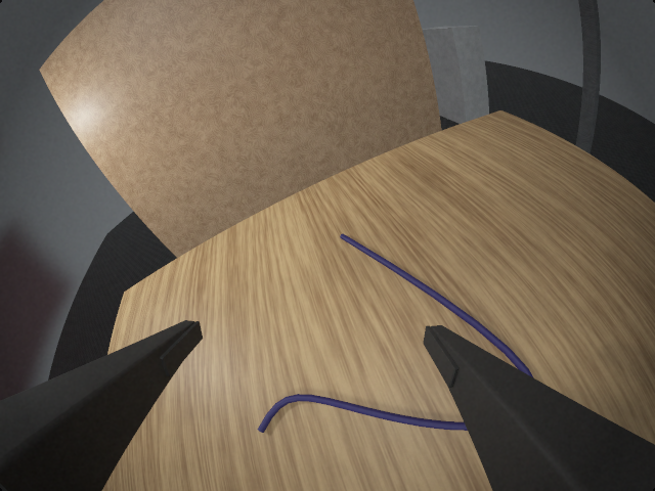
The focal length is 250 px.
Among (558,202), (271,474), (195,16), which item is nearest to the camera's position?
(271,474)

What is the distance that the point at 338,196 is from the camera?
0.331 m

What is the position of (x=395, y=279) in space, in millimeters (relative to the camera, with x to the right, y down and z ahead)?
(60, 30, 217)

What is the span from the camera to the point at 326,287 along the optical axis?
0.780 feet

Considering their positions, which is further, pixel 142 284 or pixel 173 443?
pixel 142 284

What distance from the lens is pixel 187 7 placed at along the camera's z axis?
0.932 feet

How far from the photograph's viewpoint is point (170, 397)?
20.2cm

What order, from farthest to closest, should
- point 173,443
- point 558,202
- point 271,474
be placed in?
point 558,202, point 173,443, point 271,474

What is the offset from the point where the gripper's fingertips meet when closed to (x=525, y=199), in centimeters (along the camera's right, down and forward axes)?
(22.6, -9.0, 11.3)

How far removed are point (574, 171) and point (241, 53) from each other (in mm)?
605

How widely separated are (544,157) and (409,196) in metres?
0.219

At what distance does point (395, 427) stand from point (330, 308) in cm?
11.6

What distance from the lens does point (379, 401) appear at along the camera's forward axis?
15.3 centimetres

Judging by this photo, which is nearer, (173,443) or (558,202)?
(173,443)

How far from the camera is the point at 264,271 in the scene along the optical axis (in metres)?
0.283

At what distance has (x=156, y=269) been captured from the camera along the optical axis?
208.6cm

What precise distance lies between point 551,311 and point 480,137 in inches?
11.46

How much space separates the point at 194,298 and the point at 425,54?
70.5 cm

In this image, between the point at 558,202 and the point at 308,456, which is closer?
the point at 308,456

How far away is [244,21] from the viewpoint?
0.345 m

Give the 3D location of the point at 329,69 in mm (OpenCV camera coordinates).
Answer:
(3, -383, 459)

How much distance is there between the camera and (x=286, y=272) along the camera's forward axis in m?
0.270

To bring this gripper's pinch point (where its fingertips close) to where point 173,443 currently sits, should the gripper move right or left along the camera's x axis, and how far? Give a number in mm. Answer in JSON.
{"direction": "left", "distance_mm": 144}

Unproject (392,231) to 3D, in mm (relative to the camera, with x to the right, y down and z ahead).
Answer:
(67, -14, 257)

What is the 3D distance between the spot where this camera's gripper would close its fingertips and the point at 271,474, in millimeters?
139

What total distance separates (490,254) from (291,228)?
231mm

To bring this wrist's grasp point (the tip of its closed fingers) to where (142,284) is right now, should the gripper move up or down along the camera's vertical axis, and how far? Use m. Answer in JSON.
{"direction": "down", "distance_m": 0.032}
